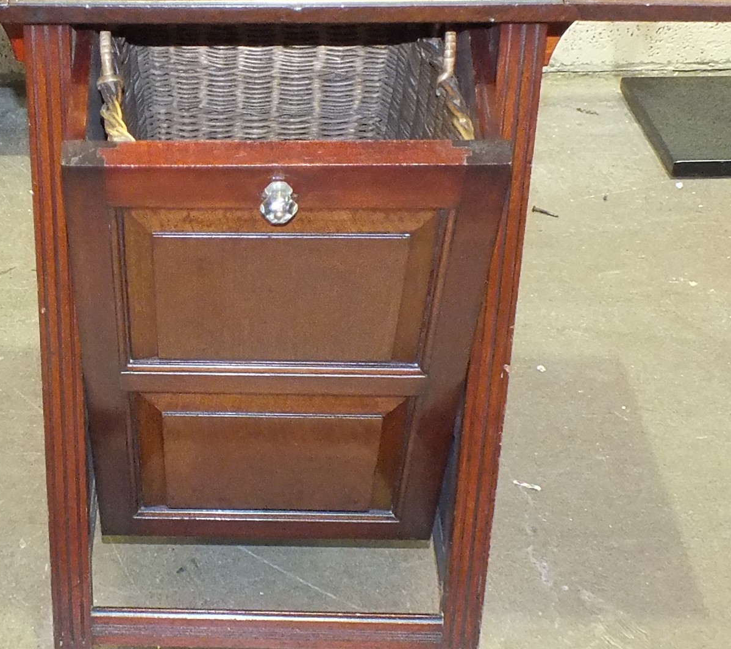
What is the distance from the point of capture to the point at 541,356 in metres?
2.23

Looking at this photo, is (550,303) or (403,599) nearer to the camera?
(403,599)

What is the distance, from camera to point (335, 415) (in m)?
1.46

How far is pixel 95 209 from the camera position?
121cm

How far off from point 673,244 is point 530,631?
980mm

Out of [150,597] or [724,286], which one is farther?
[724,286]

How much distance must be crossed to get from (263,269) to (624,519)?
2.77 feet

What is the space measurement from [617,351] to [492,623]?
2.03 ft

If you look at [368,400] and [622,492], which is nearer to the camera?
[368,400]

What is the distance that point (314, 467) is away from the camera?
152cm

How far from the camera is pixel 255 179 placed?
1.21 meters

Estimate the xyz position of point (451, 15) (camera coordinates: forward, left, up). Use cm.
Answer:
(125, -8, 28)

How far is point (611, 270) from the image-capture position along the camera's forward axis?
2440mm

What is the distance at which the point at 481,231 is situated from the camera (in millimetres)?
1265

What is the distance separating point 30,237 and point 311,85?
81 cm

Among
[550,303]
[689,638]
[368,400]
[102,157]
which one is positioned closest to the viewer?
[102,157]

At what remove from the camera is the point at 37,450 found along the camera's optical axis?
1994 millimetres

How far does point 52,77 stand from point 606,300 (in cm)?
131

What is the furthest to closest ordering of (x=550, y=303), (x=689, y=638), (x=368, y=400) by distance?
(x=550, y=303), (x=689, y=638), (x=368, y=400)

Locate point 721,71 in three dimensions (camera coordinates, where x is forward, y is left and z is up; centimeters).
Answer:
(311, -79, 56)

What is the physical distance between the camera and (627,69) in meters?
3.09

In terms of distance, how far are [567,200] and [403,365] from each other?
130 centimetres

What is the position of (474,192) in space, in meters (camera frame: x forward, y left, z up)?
(1.23, -0.09, 0.12)
